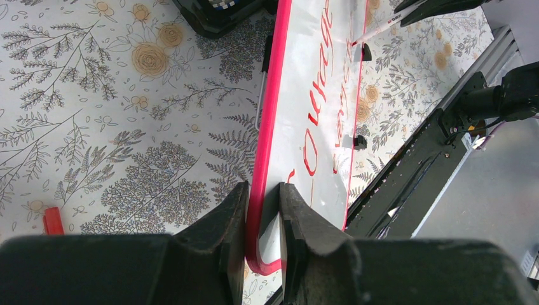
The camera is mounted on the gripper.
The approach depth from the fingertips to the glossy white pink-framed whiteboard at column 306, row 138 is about 4.4 cm.
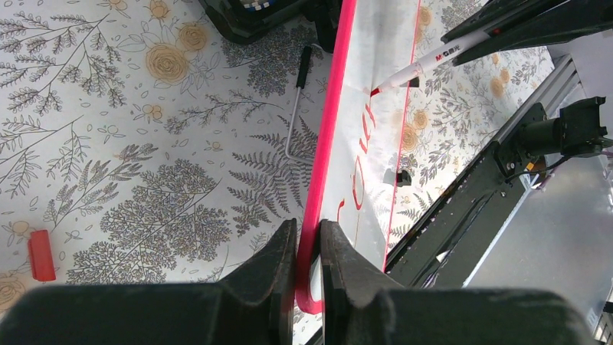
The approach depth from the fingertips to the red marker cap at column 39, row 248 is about 5.0 cm.
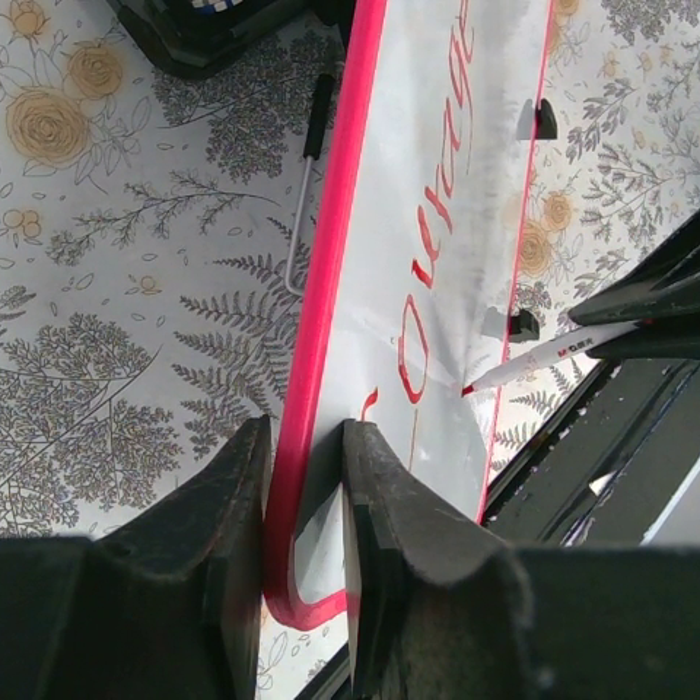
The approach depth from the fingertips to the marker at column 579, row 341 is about 9.3 cm.
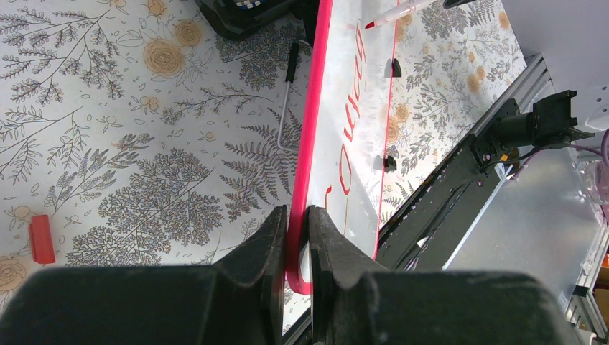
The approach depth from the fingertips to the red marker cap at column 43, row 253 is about 3.4 cm.
